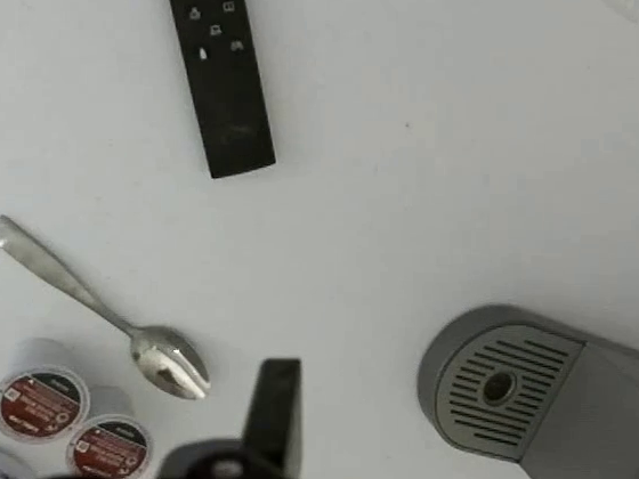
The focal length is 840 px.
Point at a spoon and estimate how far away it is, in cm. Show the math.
Position in the image: (163, 354)
Endpoints: (0, 217), (206, 393)
Span in pixels = √((206 − 0)² + (393 − 217)²) = 271 px
Actual span ≈ 15.1 cm
Distance from the camera = focal length × actual span / span in pixels = 840 × 15.1 / 271 = 46.8 cm
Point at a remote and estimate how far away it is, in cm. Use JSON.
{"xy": [218, 90], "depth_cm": 44.7}
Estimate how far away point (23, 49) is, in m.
0.41
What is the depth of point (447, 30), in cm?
49.8
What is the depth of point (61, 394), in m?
0.44
